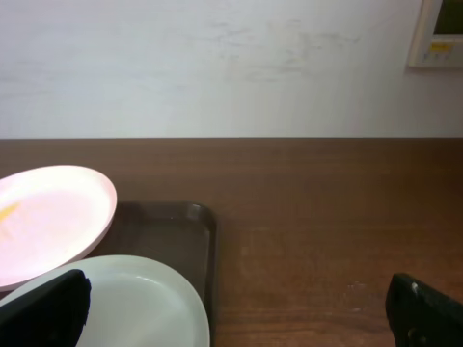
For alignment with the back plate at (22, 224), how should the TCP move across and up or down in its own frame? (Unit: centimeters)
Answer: left: 25.9 centimeters / down: 14.0 centimeters
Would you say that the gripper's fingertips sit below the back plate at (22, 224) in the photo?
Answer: yes
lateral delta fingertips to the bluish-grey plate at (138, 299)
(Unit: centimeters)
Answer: left: 9.0 centimeters
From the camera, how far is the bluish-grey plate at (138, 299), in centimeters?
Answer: 28.3 centimeters
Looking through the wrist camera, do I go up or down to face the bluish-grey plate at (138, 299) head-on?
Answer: down
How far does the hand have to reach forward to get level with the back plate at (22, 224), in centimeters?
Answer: 24.0 centimeters
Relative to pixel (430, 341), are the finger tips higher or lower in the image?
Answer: higher
